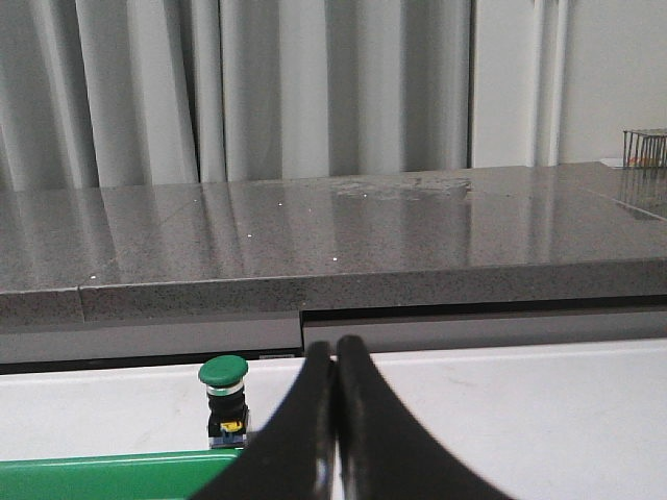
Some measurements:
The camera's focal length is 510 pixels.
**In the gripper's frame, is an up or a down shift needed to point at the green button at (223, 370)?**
Down

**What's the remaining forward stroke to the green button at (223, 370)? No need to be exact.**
24 cm

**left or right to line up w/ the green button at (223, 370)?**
Left

